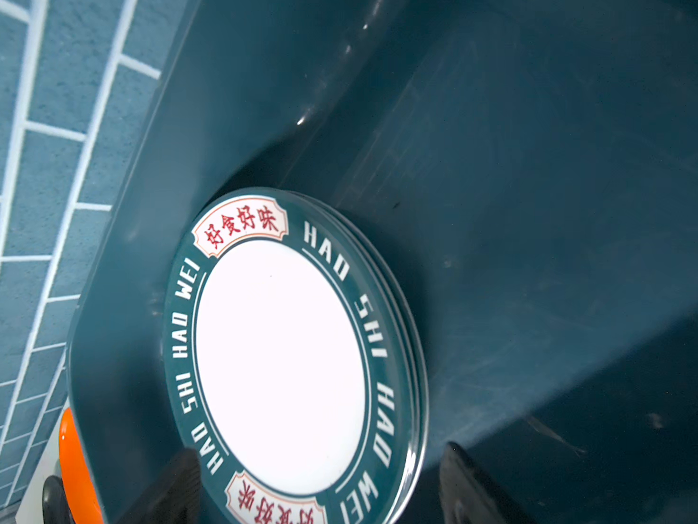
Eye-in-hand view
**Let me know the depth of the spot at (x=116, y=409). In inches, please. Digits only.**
8.5

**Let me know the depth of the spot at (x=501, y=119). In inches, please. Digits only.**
5.3

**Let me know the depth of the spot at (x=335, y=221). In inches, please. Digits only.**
5.6

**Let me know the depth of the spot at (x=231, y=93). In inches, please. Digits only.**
5.9

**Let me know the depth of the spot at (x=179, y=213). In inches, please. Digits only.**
7.3

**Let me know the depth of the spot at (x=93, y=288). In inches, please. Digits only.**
7.5

